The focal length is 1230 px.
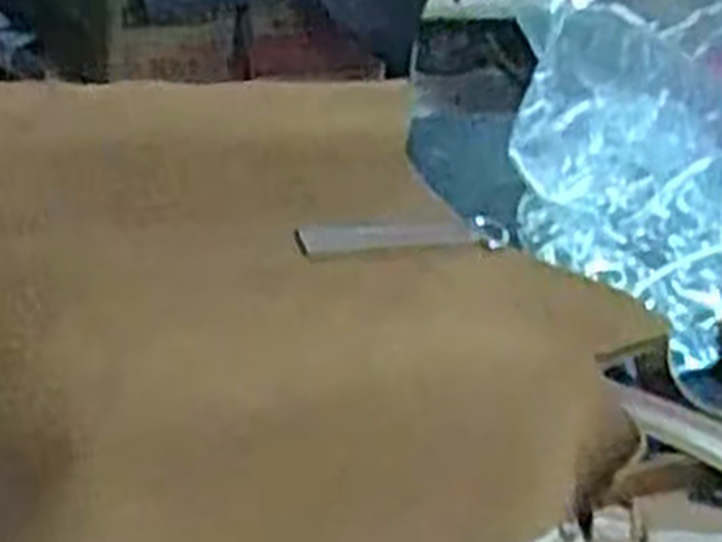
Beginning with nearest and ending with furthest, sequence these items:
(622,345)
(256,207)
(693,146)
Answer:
(622,345)
(256,207)
(693,146)

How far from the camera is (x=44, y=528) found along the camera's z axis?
18.37 inches

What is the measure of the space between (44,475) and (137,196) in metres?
0.198

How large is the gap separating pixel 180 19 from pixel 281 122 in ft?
2.591

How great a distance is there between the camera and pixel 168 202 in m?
0.641

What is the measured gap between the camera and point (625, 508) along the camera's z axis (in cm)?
55.8

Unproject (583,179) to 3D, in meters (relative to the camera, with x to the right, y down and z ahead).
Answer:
(0.125, -0.051, 0.719)

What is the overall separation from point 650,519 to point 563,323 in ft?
0.321

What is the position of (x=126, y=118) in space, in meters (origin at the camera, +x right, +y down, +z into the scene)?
(-0.136, -0.088, 0.709)

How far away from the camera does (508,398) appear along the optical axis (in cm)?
54.9

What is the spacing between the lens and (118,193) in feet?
2.103

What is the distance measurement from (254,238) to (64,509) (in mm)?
204

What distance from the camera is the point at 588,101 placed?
2.437 ft

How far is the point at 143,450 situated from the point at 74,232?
162 millimetres

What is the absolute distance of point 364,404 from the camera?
540 millimetres

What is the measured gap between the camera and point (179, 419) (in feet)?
1.637

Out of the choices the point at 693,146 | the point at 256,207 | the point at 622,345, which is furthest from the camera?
the point at 693,146

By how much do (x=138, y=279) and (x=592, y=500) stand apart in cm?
23.5

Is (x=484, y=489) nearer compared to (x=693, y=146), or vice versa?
(x=484, y=489)

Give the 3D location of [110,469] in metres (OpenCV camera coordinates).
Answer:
(-0.101, 0.080, 0.487)

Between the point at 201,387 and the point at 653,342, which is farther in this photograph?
the point at 653,342

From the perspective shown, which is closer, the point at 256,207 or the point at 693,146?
the point at 256,207

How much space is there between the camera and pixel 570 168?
2.385ft
